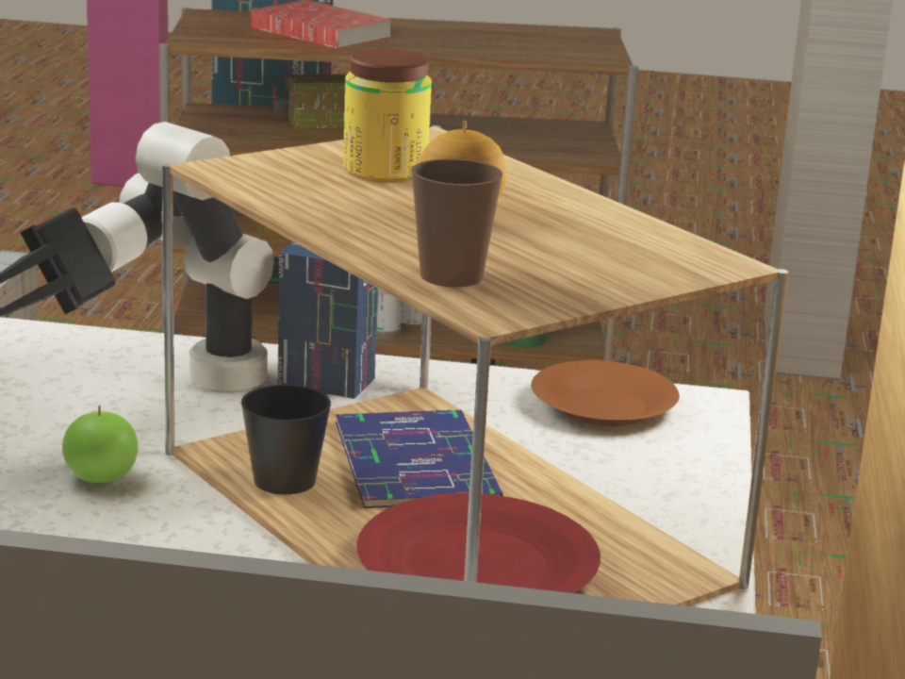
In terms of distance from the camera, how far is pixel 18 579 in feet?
3.854

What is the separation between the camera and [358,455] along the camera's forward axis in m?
1.776

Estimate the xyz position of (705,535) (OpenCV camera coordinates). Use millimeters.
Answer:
(234, 180, 1692)

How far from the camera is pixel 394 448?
5.891 feet

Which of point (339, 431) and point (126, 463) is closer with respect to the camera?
point (126, 463)

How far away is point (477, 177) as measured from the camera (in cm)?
144.2

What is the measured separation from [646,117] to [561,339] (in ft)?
7.901

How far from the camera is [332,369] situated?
1.935 metres

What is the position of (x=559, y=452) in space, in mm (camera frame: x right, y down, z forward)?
(108, 113, 1843)

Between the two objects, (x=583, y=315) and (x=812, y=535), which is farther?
(x=812, y=535)

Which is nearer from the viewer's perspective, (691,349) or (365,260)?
(365,260)

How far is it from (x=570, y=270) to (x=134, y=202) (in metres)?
0.584

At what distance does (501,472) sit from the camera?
177.7 centimetres

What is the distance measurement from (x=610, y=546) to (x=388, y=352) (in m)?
1.678

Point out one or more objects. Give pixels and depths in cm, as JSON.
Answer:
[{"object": "book", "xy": [410, 455], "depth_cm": 178.2}, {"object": "cup", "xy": [454, 219], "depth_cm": 139.5}]

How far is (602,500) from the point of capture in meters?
1.733

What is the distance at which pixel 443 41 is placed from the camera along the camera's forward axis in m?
3.209

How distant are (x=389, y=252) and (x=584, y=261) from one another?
0.159m
